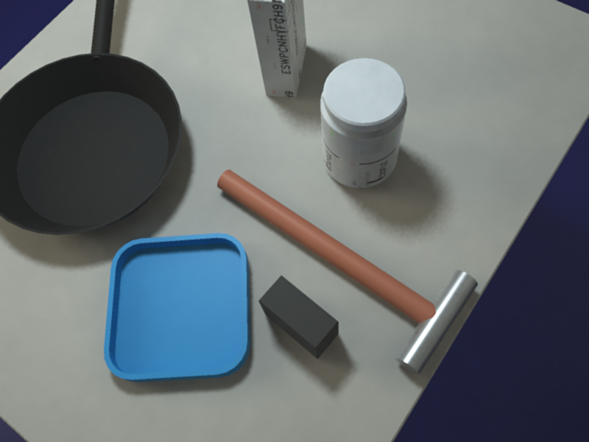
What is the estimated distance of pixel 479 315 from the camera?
1378 mm

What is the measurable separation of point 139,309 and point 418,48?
0.461 meters

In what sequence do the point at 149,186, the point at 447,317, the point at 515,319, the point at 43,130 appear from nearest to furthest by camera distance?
the point at 447,317 < the point at 149,186 < the point at 43,130 < the point at 515,319

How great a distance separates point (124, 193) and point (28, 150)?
0.142 meters

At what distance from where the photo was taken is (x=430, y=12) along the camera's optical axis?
0.733 metres

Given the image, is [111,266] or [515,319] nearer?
[111,266]

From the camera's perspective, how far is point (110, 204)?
651 mm

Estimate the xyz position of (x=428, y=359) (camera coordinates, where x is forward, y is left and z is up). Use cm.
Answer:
(54.1, -12.9, -13.3)

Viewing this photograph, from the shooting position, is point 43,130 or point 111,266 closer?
point 111,266

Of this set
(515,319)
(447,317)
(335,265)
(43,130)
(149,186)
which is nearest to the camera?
(447,317)

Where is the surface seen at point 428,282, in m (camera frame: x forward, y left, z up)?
(0.591, -0.141, -0.065)

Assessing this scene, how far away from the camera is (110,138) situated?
2.253 feet

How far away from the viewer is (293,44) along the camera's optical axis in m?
0.628

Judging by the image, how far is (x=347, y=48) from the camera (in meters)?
0.720

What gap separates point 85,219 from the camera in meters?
0.645

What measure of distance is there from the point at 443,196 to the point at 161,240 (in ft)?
1.034

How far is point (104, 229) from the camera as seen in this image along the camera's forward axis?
64.3 cm

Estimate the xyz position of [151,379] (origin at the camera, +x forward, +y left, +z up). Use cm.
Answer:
(56.0, 14.3, -15.8)

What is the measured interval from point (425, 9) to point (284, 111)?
0.237 meters

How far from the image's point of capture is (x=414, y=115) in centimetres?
67.3

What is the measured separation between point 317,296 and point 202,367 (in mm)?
138

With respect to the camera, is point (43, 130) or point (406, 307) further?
point (43, 130)

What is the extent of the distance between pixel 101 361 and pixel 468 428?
3.193 ft
